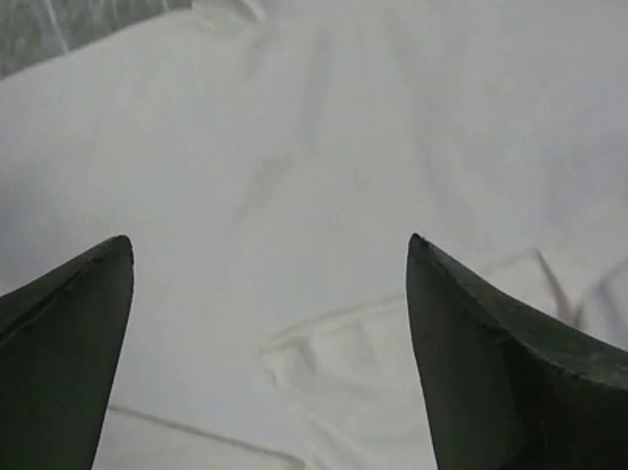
> Camera-to-pixel [608, 201] range?
A) 40.5 cm
B) 12.0 cm
C) 18.0 cm
D) 27.0 cm
D)
> Camera-to-pixel [64, 2] range?
A) 90.0 cm
B) 394.2 cm
C) 188.4 cm
D) 43.0 cm
D)
> Camera-to-pixel [558, 461] range?
A) 1.6 cm
B) 6.7 cm
C) 0.8 cm
D) 3.3 cm
B)
> Camera-to-pixel [605, 11] range?
A) 80.9 cm
B) 45.0 cm
C) 14.0 cm
D) 25.1 cm
D)
> Camera-to-pixel [619, 28] range?
A) 11.6 cm
B) 25.0 cm
C) 116.5 cm
D) 53.9 cm
B)
> Camera-to-pixel [16, 151] range?
A) 50.5 cm
B) 156.4 cm
C) 28.7 cm
D) 88.9 cm
A)
> Work out how far pixel [338, 280] is from the camera's viewpoint.
A) 35.6 cm
B) 22.4 cm
A)
> If I drew a straight line from pixel [608, 201] to pixel [619, 28], how long would it be?
A) 7.3 cm
B) 10.6 cm
A)
